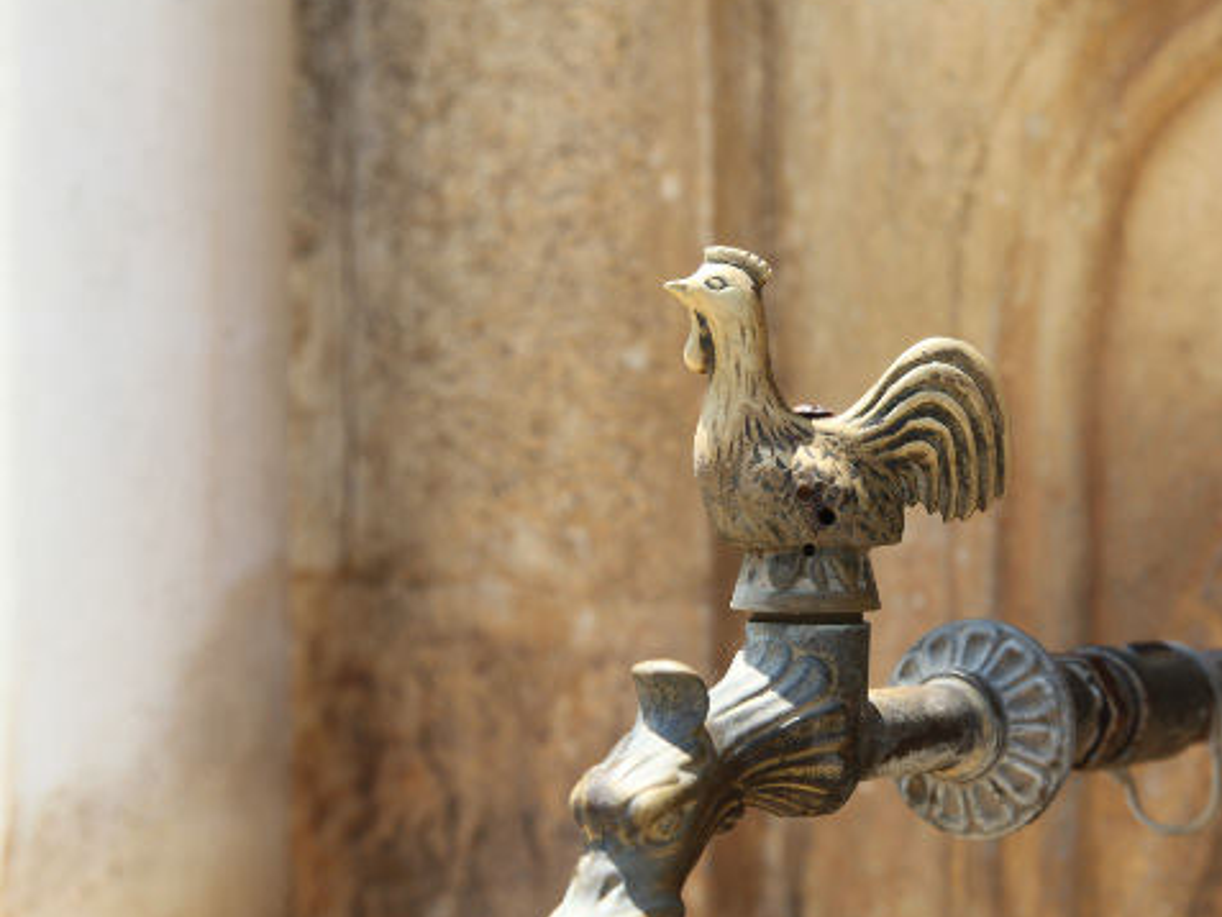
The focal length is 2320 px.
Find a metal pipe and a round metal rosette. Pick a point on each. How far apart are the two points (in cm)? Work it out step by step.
Metal pipe: at (1184, 692), depth ≈ 63.4 cm
Round metal rosette: at (1018, 718), depth ≈ 57.8 cm
Gap across the image ≈ 5.0 cm
Depth gap = 63.4 - 57.8 = 5.6 cm
Straight-line distance = √(gap across the image² + depth gap²) = √(5.0² + 5.6²) = 7.5 cm
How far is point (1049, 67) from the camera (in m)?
0.80
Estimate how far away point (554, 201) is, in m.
0.89
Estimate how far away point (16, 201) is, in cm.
83.4
